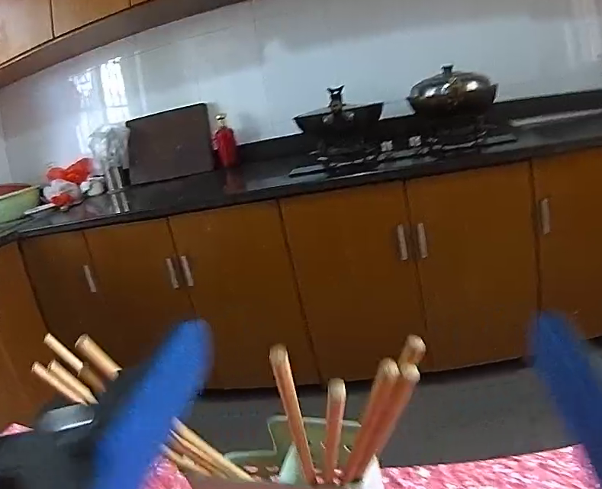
Which is farther away in this picture, point (10, 362) or point (132, 88)?
point (132, 88)

Estimate the distance that separates point (132, 88) and point (574, 237). Report lengths in m. Number only.
1.90

Tell me the distance from the camera to point (471, 67). Report lengths in m. Number only.
1.67

What's the camera depth reading for point (2, 127) in m? Number only.
2.21

For this image, determine the depth of point (296, 370). Report lengths in m. Number only.
1.59

What distance separates point (574, 237) from the camera in m? Number only.
1.26

